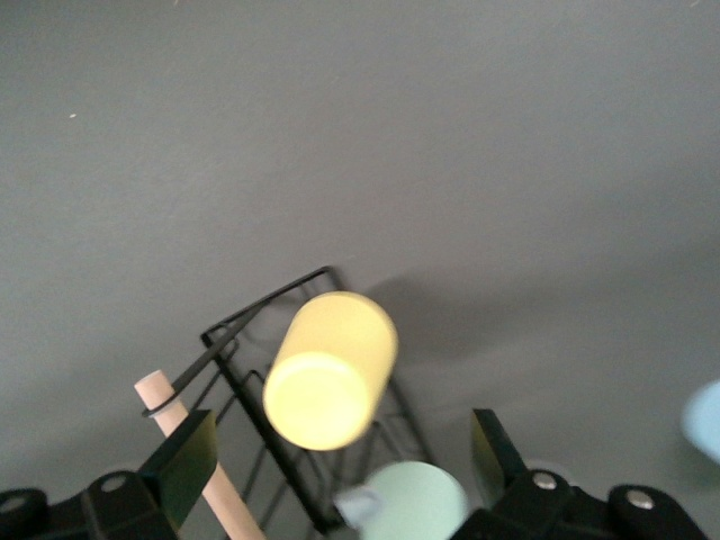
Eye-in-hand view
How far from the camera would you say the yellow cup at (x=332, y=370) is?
223mm
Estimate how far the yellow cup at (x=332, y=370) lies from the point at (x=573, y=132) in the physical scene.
264mm
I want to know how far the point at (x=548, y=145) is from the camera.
338mm
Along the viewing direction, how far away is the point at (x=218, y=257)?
377mm
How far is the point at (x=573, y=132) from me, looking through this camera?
335mm
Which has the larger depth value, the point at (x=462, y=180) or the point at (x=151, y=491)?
the point at (x=462, y=180)
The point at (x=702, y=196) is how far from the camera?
337mm
